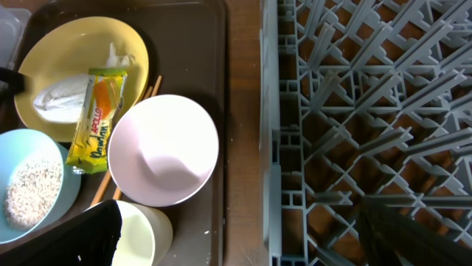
[request] In this wrist-cam shot, is the rice scraps at column 29, row 188 on the left or the right side of the fingers?
[reply] Left.
[request] Is the gap between the fingertips and the white-pink bowl at column 163, row 148 smaller than 30 cm? Yes or no?
[reply] Yes.
[request] Along the tool's pointing axis, how far past the tip is the rice scraps at column 29, row 188?
[reply] 15.5 cm.
